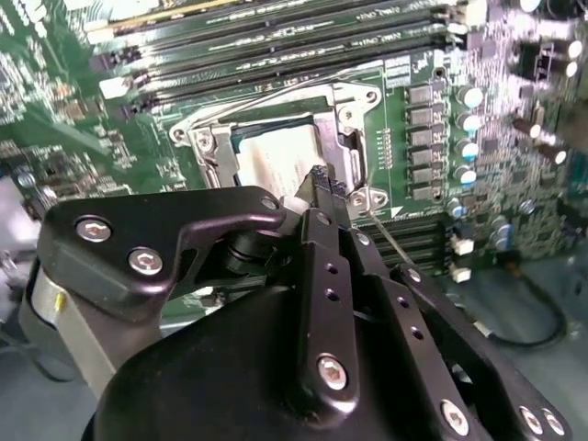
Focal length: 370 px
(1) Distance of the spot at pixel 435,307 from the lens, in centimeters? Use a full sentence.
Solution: The distance from the camera to the spot at pixel 435,307 is 10.5 centimeters.
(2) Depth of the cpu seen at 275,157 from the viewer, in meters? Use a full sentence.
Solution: Looking through the camera, the cpu seen at 275,157 is about 0.177 meters away.
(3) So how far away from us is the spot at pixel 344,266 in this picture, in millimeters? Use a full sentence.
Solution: The spot at pixel 344,266 sits 96 millimeters from the camera.
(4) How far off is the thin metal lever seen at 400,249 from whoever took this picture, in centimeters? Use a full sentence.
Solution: The depth of the thin metal lever seen at 400,249 is 21.4 centimeters.
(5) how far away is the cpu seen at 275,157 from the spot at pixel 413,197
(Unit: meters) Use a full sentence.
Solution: As the crow flies, the spot at pixel 413,197 to the cpu seen at 275,157 is 0.076 meters.
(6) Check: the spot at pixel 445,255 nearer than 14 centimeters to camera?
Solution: No.
